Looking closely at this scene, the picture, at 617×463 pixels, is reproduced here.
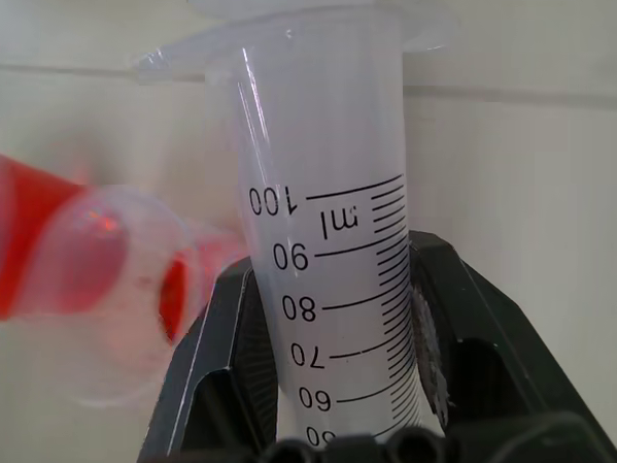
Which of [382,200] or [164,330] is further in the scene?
[164,330]

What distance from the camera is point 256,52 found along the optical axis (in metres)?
0.068

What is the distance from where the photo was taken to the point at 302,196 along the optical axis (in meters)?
0.070

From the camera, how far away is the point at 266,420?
0.069 m

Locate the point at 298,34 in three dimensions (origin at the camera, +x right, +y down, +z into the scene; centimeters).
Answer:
(-0.2, -3.2, 6.7)

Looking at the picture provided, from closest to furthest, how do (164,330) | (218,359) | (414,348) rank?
(218,359), (414,348), (164,330)

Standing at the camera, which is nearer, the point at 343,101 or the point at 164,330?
the point at 343,101

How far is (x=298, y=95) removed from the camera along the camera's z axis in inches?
2.67

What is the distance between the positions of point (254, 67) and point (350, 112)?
0.71 inches

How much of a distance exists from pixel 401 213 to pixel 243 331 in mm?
35

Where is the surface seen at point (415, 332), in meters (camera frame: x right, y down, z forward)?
(0.021, 0.020, 0.082)

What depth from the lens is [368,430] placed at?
82 mm

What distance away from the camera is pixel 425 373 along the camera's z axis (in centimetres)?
7.8

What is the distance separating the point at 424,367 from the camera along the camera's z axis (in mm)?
79

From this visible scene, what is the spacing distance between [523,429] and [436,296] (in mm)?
22

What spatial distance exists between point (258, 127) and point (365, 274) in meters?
0.032

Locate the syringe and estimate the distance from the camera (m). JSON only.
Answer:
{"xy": [324, 224], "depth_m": 0.070}

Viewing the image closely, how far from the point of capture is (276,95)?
0.069 m
